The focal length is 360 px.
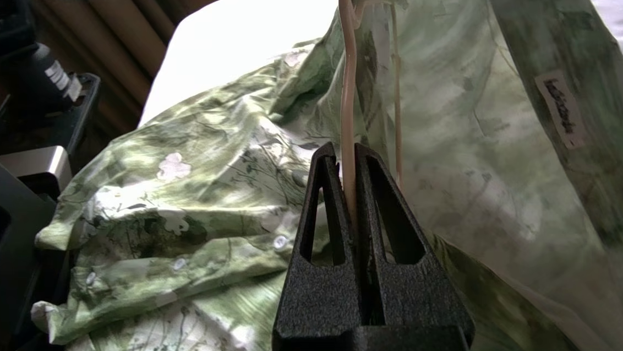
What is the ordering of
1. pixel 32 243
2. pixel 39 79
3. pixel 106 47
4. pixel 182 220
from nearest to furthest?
1. pixel 182 220
2. pixel 32 243
3. pixel 39 79
4. pixel 106 47

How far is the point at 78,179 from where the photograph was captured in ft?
1.514

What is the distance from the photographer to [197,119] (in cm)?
45.2

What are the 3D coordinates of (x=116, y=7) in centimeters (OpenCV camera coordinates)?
(-69.7, -60.0, 125.1)

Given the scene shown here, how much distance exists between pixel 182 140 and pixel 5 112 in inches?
15.35

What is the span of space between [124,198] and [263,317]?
227 millimetres

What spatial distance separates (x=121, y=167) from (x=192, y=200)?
12.4cm

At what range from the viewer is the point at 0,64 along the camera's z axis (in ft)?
1.780

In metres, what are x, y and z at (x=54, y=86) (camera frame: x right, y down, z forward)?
(-0.428, -0.148, 0.588)

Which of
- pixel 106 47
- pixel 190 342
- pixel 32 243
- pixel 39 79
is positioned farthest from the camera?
pixel 106 47

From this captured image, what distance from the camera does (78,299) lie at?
371 millimetres

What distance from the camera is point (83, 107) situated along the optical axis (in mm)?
600

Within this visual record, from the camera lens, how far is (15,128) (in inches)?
22.74

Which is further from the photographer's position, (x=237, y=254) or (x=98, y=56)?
(x=98, y=56)

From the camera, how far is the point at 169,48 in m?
0.706

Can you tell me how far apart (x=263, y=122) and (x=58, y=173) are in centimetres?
32.0

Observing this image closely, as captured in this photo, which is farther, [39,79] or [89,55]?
[89,55]

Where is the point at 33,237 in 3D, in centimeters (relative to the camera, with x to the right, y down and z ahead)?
(-33.2, 7.4, 42.5)

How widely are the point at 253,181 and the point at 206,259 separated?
94 mm

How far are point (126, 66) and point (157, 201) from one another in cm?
127.9

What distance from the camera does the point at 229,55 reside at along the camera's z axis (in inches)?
22.80

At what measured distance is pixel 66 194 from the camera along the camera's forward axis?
1.498ft

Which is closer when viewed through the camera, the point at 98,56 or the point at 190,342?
the point at 190,342
